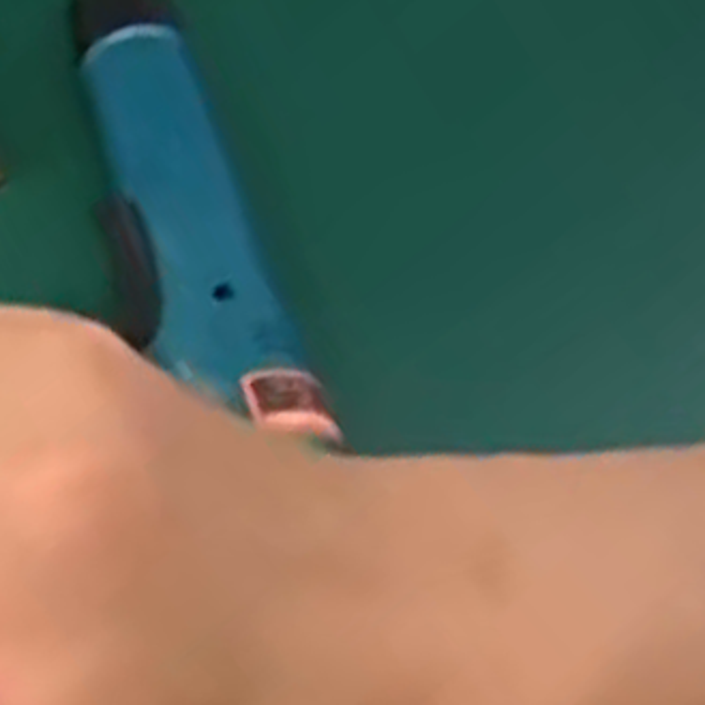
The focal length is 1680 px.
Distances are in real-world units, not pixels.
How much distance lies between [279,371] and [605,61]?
0.319 metres

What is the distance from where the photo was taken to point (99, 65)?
1.502ft

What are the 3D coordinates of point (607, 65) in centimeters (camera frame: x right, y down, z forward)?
(10.2, -11.4, 66.4)

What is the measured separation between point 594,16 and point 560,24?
2.1cm

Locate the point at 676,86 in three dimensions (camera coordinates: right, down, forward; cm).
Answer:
(12.4, -10.2, 64.1)

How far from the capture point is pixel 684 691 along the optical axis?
0.283 m

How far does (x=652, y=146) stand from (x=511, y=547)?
1.367 ft

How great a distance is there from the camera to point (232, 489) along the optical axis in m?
0.261

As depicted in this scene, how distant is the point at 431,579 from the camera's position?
11.01 inches

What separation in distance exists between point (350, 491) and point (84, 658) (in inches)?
2.65

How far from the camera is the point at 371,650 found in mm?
268

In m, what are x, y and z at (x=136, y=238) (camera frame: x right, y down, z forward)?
(-0.054, -0.028, 0.417)

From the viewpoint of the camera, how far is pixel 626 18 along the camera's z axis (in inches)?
24.97

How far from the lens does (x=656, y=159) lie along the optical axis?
684 mm

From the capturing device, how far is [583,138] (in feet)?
2.321

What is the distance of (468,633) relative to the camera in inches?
10.86

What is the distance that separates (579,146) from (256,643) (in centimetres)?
49.3

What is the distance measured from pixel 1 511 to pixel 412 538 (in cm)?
8.2
